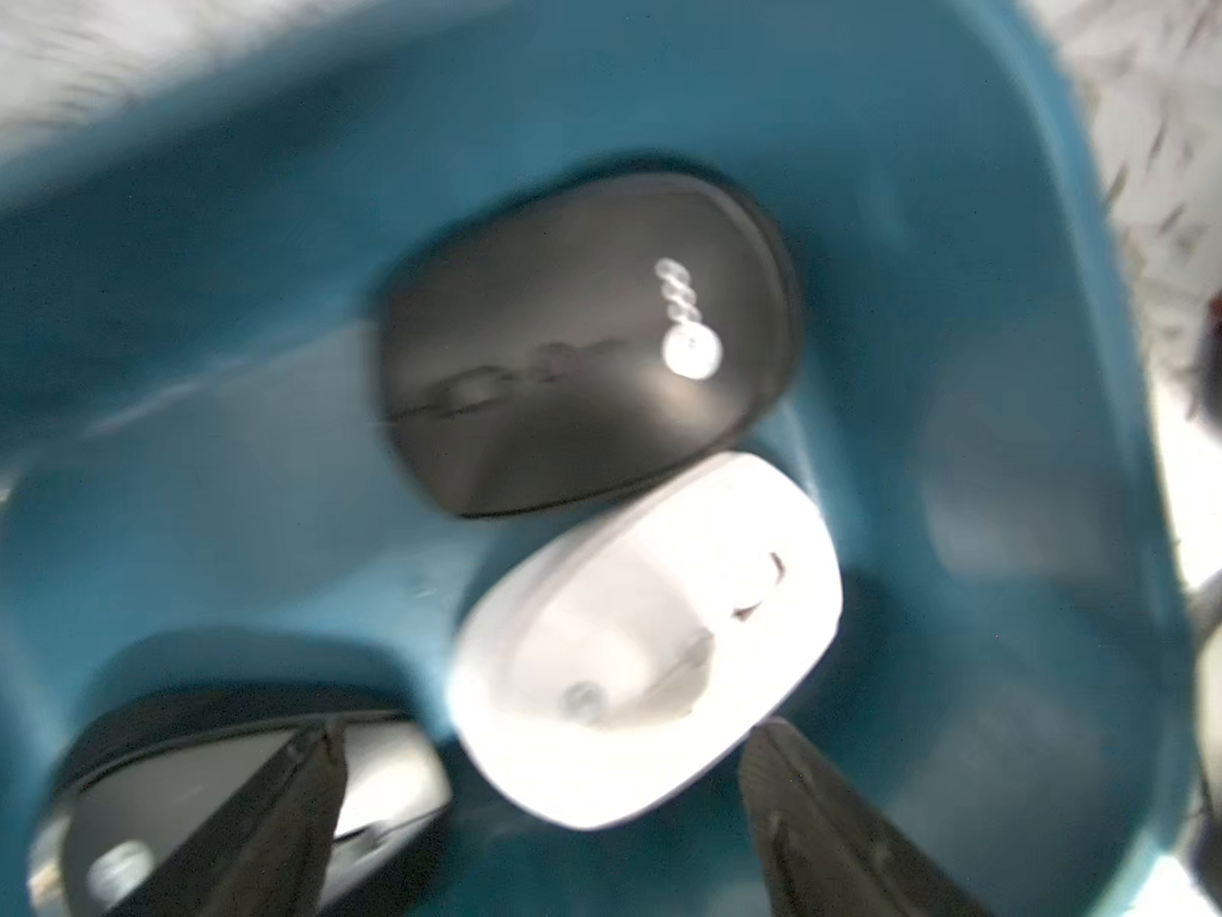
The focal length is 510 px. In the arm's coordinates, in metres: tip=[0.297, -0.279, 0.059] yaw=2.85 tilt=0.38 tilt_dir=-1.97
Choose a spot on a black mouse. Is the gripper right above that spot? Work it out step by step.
Black mouse: at (591, 335)
Going straight down, the gripper lands at: (529, 640)
Gap right in the image ≈ 0.013 m
Gap up in the image ≈ 0.073 m
Image right, in the arm's axes = (cos(yaw), sin(yaw)) = (cos(2.85), sin(2.85)) = (-0.958, 0.287)
Image up, in the arm's axes = (-sin(yaw), cos(yaw)) = (-0.287, -0.958)
Move = gap right × image right + gap up × image up = 0.013 × (-0.958, 0.287) + 0.073 × (-0.287, -0.958) = (-0.033, -0.066) m
Target = tip + move = (0.297, -0.279) + (-0.033, -0.066) = (0.264, -0.345) m
Distance to move = √((-0.033)² + (-0.066)²) = 0.074 m
Lined up (within 0.02 m)? 0.074 ≥ 0.02, so no
